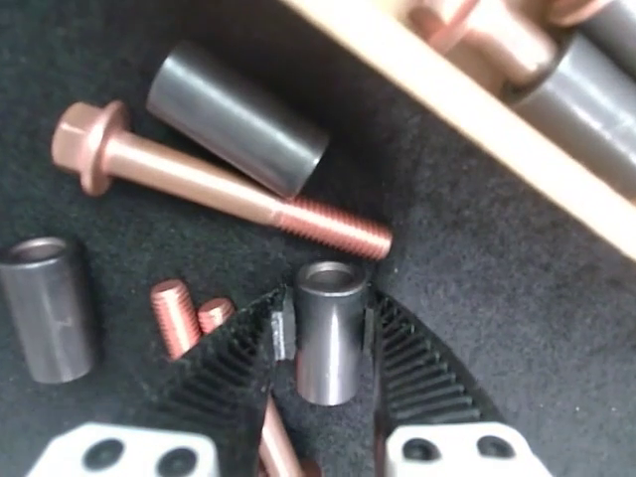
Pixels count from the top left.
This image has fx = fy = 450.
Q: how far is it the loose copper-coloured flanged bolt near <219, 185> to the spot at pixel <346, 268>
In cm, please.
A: 3.9 centimetres
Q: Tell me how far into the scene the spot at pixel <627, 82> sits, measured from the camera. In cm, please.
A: 9.1 centimetres
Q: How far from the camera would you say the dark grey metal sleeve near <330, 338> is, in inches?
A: 4.4 inches
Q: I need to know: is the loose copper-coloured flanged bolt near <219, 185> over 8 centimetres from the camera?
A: Yep
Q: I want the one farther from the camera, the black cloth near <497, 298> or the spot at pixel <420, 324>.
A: The black cloth near <497, 298>
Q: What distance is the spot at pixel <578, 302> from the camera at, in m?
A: 0.128 metres
